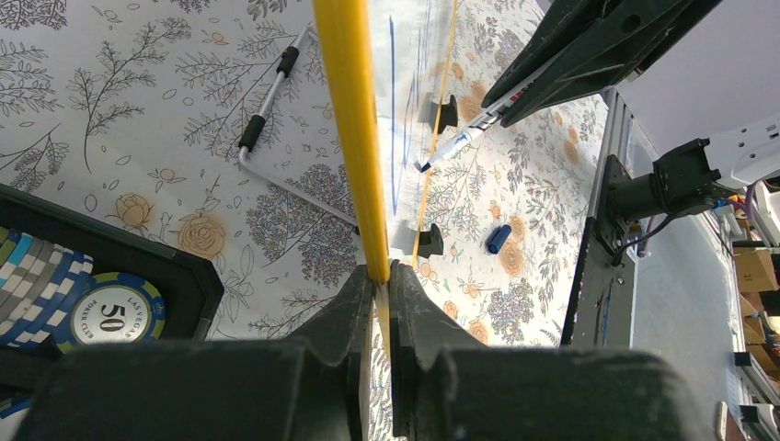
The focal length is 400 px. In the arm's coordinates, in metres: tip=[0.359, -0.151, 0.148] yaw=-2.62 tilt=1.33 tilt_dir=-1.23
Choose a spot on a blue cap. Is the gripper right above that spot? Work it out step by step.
Blue cap: pixel (497, 239)
Where the gripper would land: (264, 321)
Gap right in the picture ~ 0.231 m
Gap up in the picture ~ 0.105 m
Picture right, in the arm's axes = (cos(yaw), sin(yaw)) = (cos(-2.62), sin(-2.62)) = (-0.867, -0.498)
Picture up, in the arm's axes = (-sin(yaw), cos(yaw)) = (0.498, -0.867)
Move = gap right * picture right + gap up * picture up = 0.231 * (-0.867, -0.498) + 0.105 * (0.498, -0.867) = (-0.148, -0.206) m
New position = tip + move = (0.359, -0.151) + (-0.148, -0.206) = (0.211, -0.357) m
Distance to move = sqrt((-0.148)**2 + (-0.206)**2) = 0.254 m
Lined up (within 0.02 m)? 0.254 >= 0.02, so no
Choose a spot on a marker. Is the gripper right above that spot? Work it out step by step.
Marker: pixel (491, 114)
Where the gripper would land: (264, 321)
Gap right in the picture ~ 0.076 m
Gap up in the picture ~ 0.110 m
Picture right, in the arm's axes = (cos(yaw), sin(yaw)) = (cos(-2.62), sin(-2.62)) = (-0.867, -0.498)
Picture up, in the arm's axes = (-sin(yaw), cos(yaw)) = (0.498, -0.867)
Move = gap right * picture right + gap up * picture up = 0.076 * (-0.867, -0.498) + 0.110 * (0.498, -0.867) = (-0.011, -0.133) m
New position = tip + move = (0.359, -0.151) + (-0.011, -0.133) = (0.348, -0.284) m
Distance to move = sqrt((-0.011)**2 + (-0.133)**2) = 0.133 m
Lined up (within 0.02 m)? 0.133 >= 0.02, so no
